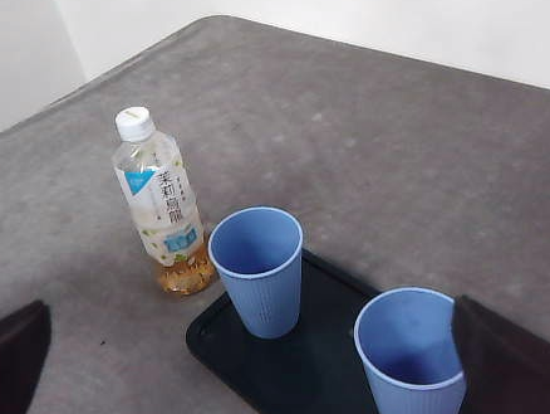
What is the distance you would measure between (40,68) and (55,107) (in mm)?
569

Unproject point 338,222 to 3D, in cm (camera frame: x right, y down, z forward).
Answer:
(7.1, 1.7, 64.3)

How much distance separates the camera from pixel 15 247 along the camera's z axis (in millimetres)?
687

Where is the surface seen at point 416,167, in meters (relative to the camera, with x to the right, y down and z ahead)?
(0.170, -0.047, 0.689)

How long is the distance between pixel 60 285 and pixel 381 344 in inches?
14.62

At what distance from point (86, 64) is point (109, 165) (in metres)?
0.86

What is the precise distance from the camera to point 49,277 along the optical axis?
0.64 metres

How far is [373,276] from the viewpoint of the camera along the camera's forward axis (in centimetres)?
58.2

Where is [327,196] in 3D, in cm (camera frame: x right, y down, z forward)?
(6.2, -1.2, 67.5)

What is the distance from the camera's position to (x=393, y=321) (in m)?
0.44

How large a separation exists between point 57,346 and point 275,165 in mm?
335

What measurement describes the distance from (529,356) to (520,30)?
0.75 meters

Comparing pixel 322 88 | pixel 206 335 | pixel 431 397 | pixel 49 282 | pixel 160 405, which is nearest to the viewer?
pixel 431 397

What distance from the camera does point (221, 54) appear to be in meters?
0.97

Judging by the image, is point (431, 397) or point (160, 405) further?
point (160, 405)

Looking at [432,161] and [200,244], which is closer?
[200,244]

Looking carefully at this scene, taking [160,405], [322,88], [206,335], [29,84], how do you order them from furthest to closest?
[29,84]
[322,88]
[206,335]
[160,405]

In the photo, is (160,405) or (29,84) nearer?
(160,405)

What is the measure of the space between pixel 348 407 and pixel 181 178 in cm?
24.4

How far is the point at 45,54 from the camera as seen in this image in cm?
140.2

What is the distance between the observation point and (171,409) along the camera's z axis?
507 mm

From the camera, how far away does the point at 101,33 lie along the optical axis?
1.37 m

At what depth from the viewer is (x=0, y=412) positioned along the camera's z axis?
103 millimetres
